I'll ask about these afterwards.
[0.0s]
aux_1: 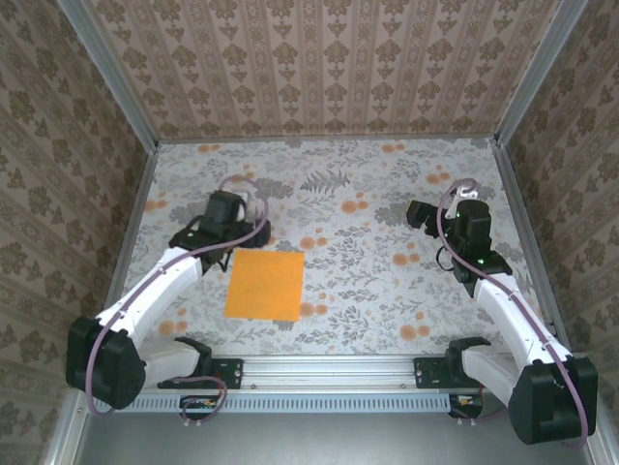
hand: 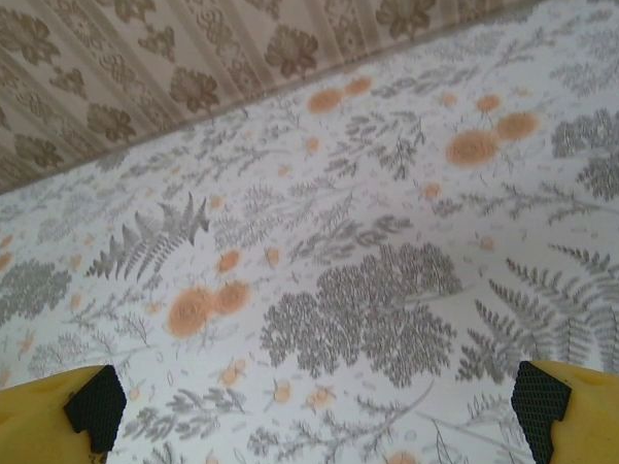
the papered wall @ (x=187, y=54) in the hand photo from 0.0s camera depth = 48.9 cm
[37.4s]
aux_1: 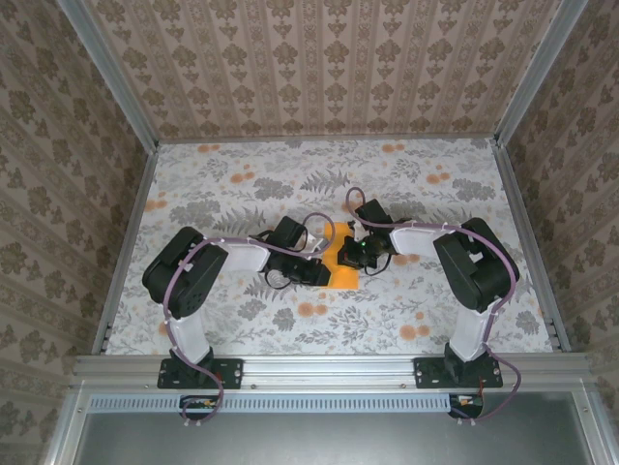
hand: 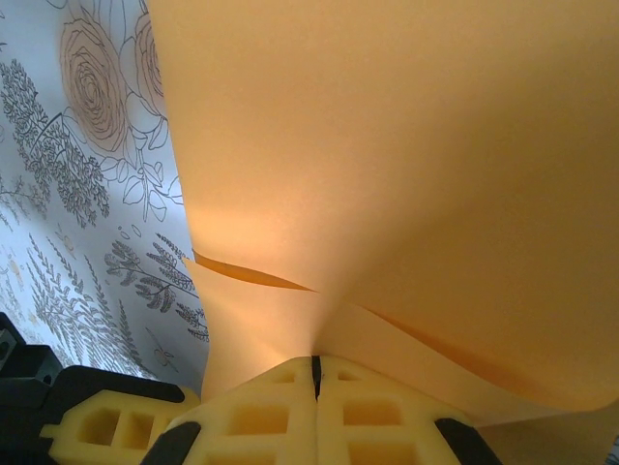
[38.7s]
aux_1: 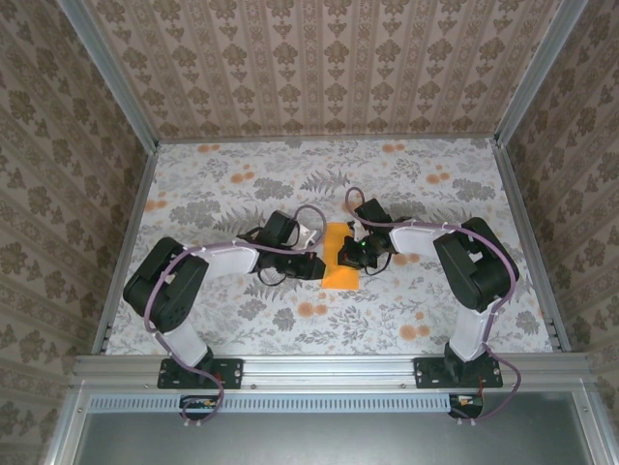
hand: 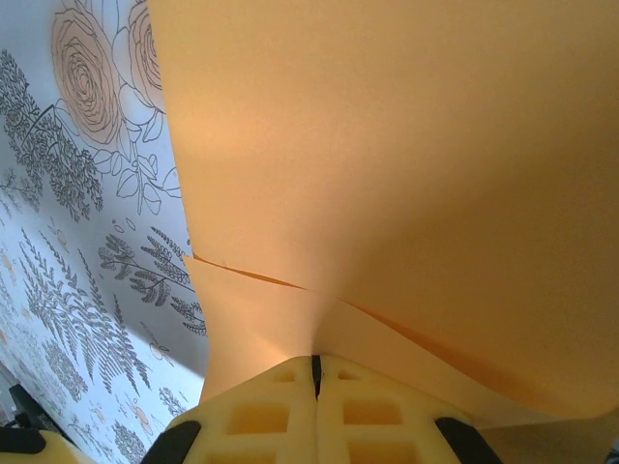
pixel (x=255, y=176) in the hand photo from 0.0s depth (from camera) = 42.4 cm
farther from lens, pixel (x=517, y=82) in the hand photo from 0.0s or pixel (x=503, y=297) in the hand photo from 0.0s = pixel (x=517, y=82) in the hand photo from 0.0s
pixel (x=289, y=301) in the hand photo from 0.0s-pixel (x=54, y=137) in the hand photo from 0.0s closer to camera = pixel (x=289, y=301) in the hand photo from 0.0s
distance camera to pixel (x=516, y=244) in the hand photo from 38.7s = 6.1 cm
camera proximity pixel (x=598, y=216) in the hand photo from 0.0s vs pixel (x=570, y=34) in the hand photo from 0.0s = pixel (x=598, y=216) in the hand photo from 0.0s
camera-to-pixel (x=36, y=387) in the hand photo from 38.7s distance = 36.5 cm
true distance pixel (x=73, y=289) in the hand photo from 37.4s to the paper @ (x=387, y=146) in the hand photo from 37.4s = 19.5 cm
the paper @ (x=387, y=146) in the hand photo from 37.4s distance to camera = 6.6 cm
